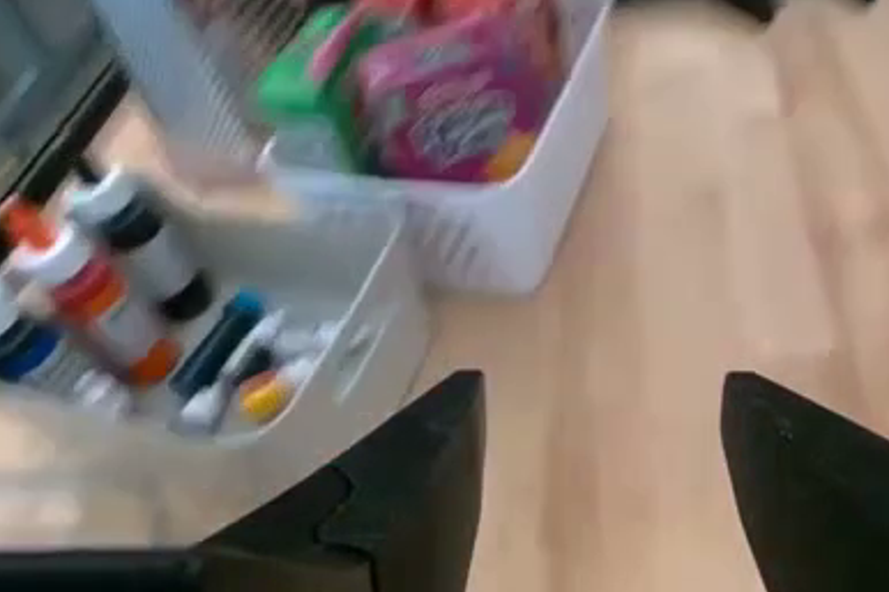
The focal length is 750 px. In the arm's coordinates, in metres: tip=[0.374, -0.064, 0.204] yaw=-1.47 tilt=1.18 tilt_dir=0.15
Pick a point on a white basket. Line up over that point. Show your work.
White basket: pixel (484, 226)
Spot straight below the gripper: below the picture
Gap right in the picture ≈ -0.056 m
Gap up in the picture ≈ 0.216 m
Picture right, in the arm's axes = (cos(yaw), sin(yaw)) = (cos(-1.47), sin(-1.47)) = (0.101, -0.995)
Picture up, in the arm's axes = (-sin(yaw), cos(yaw)) = (0.995, 0.101)
Move = gap right × picture right + gap up × picture up = -0.056 × (0.101, -0.995) + 0.216 × (0.995, 0.101) = (0.209, 0.078) m
Target = tip + move = (0.374, -0.064) + (0.209, 0.078) = (0.583, 0.014) m
Length of the move = √(0.209² + 0.078²) = 0.223 m
Lined up before moving (within 0.02 m)? 0.223 ≥ 0.02, so no
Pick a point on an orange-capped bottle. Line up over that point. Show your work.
Orange-capped bottle: pixel (56, 254)
Spot straight below the gripper: below the picture
Gap right in the picture ≈ -0.250 m
Gap up in the picture ≈ 0.193 m
Picture right, in the arm's axes = (cos(yaw), sin(yaw)) = (cos(-1.47), sin(-1.47)) = (0.101, -0.995)
Picture up, in the arm's axes = (-sin(yaw), cos(yaw)) = (0.995, 0.101)
Move = gap right × picture right + gap up × picture up = -0.250 × (0.101, -0.995) + 0.193 × (0.995, 0.101) = (0.167, 0.268) m
Target = tip + move = (0.374, -0.064) + (0.167, 0.268) = (0.541, 0.204) m
Length of the move = √(0.167² + 0.268²) = 0.316 m
Lined up before moving (within 0.02 m)? 0.316 ≥ 0.02, so no
